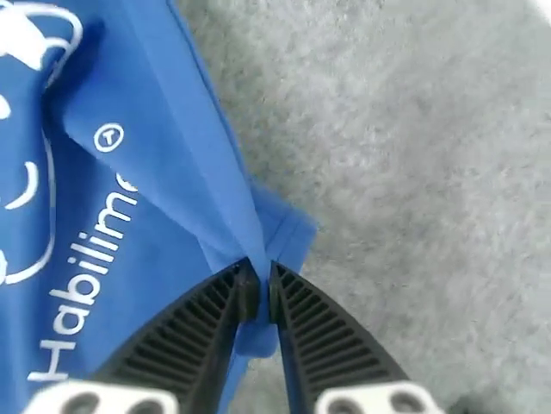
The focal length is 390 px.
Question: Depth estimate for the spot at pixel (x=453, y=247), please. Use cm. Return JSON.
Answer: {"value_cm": 23.1}

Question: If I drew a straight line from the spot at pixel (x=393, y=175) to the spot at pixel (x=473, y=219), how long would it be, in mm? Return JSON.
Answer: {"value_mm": 60}

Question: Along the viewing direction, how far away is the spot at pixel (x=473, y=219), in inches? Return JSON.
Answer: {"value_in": 9.2}

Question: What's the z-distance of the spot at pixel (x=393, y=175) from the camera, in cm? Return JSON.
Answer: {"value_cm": 21.7}

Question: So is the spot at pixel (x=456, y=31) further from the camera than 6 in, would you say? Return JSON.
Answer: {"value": true}

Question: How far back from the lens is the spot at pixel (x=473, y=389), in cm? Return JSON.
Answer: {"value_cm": 24.5}

